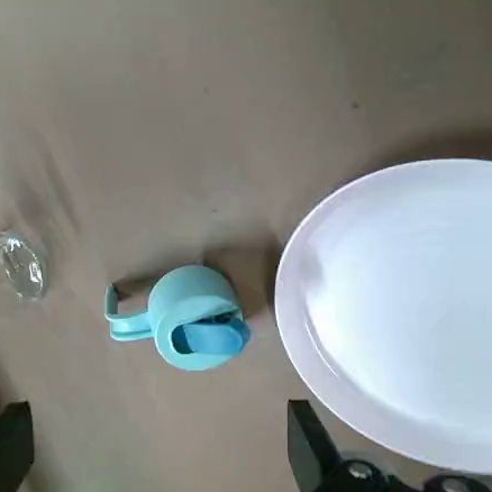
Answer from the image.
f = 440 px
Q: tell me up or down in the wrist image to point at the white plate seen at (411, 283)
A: up
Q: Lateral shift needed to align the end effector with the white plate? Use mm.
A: right 134 mm
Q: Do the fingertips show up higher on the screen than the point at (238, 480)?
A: yes
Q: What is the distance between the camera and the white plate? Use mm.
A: about 242 mm
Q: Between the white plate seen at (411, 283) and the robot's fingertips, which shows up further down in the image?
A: the robot's fingertips
